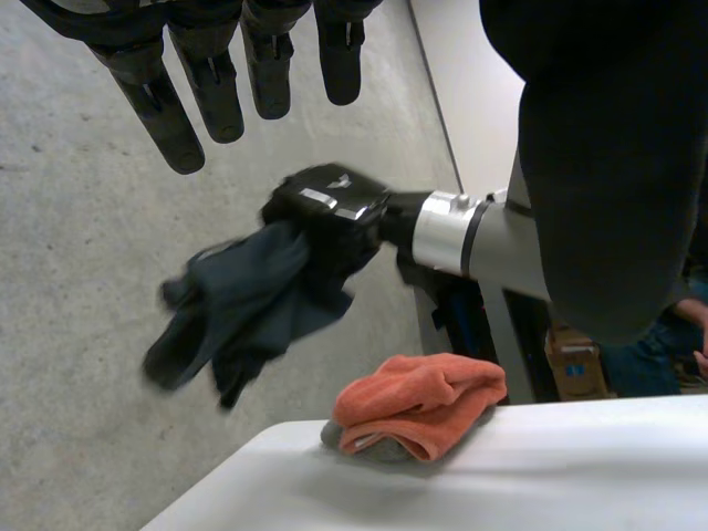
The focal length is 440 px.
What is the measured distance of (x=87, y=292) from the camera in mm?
667

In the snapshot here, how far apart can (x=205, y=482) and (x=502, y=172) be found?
2289 mm

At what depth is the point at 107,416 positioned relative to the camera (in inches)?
25.64

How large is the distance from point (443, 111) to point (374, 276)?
1579 mm

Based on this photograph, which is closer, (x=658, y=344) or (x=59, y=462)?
(x=59, y=462)

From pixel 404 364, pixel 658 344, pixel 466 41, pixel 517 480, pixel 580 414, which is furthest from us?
pixel 466 41

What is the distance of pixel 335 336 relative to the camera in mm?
1213

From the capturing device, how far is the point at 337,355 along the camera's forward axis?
120.3 centimetres

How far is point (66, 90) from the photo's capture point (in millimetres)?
707

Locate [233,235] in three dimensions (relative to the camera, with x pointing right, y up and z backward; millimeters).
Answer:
(-269, 76, -963)

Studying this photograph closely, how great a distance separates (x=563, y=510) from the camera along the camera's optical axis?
43.5 centimetres

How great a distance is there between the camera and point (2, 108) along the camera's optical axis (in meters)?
0.622

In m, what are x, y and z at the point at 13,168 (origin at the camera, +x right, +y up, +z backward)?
(-0.489, 0.144, -0.616)

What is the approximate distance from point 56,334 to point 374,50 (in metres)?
1.810

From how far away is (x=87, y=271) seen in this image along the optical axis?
26.53 inches

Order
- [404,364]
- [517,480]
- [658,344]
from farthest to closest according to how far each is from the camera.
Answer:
[658,344], [404,364], [517,480]

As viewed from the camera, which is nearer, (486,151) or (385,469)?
(385,469)

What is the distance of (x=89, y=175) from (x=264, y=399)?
0.549 metres

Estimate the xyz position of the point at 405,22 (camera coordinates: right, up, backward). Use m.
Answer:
(0.290, 1.426, -2.492)

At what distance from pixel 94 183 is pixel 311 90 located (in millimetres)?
856

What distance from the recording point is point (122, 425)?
2.189 feet

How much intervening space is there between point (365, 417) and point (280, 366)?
1.396ft

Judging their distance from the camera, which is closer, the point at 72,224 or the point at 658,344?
the point at 72,224
